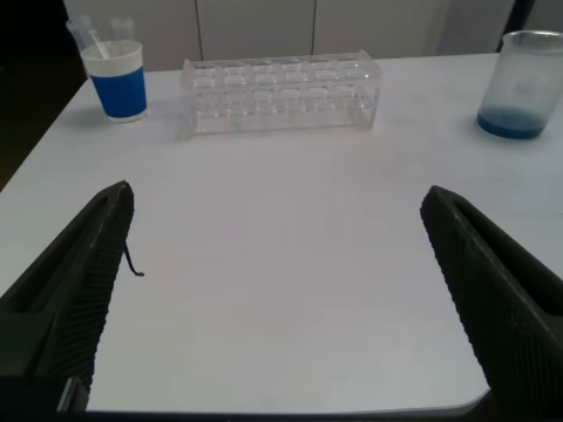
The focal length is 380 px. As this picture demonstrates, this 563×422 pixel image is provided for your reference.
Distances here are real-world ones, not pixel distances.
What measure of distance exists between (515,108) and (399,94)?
0.160 meters

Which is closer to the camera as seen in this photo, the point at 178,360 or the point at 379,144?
the point at 178,360

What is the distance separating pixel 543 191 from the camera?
1.328 feet

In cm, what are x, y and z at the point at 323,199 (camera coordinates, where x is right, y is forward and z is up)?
(4.0, 38.6, 1.1)

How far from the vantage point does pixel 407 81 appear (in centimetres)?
60.8

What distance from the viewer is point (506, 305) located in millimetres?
84

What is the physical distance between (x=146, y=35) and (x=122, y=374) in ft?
4.050

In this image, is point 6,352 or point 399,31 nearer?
point 6,352

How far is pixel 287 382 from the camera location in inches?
9.71

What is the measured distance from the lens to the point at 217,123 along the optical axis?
47.6 cm

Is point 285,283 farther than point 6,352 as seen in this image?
Yes

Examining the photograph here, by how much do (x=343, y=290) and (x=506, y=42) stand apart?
0.342 metres

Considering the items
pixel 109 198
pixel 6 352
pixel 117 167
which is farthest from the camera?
pixel 117 167

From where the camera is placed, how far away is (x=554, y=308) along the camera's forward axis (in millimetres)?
81

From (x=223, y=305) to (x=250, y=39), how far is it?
1235 mm

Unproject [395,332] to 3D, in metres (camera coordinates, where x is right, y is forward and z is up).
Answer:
(0.080, 0.278, -0.086)

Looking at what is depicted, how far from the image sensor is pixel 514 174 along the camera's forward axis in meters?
0.427

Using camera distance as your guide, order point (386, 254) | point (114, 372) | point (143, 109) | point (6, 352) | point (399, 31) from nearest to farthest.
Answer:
point (6, 352), point (114, 372), point (386, 254), point (143, 109), point (399, 31)

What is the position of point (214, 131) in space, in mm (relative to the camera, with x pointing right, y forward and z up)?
(-87, 480, 101)

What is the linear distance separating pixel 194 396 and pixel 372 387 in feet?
0.373

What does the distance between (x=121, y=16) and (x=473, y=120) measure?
109.9cm

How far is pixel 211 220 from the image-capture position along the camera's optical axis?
0.357 meters

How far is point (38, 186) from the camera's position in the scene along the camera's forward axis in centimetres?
39.0
